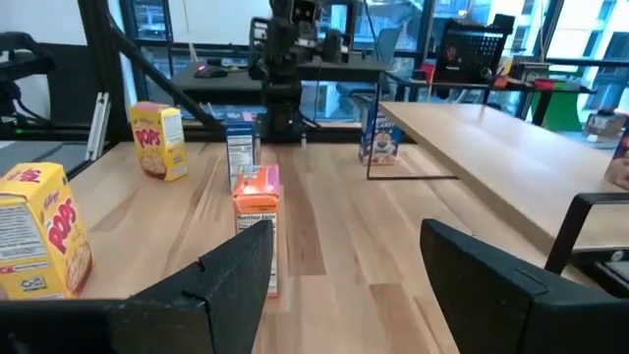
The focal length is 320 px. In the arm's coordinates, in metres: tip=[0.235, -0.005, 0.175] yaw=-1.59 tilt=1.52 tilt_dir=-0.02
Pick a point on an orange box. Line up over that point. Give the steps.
Orange box: pixel (257, 188)
Where the gripper would land: below the image
Error right in the image ≈ -0.065 m
Error up in the image ≈ 0.168 m
Image right, in the arm's axes = (cos(yaw), sin(yaw)) = (cos(-1.59), sin(-1.59)) = (-0.019, -1.000)
Image up, in the arm's axes = (-sin(yaw), cos(yaw)) = (1.000, -0.019)
Move = error right * image right + error up * image up = -0.065 * (-0.019, -1.000) + 0.168 * (1.000, -0.019) = (0.169, 0.062) m
Goal = tip + move = (0.235, -0.005) + (0.169, 0.062) = (0.404, 0.057) m
Length of the move = sqrt(0.169^2 + 0.062^2) = 0.180 m
Already lined up (within 0.02 m)? 0.180 >= 0.02, so no
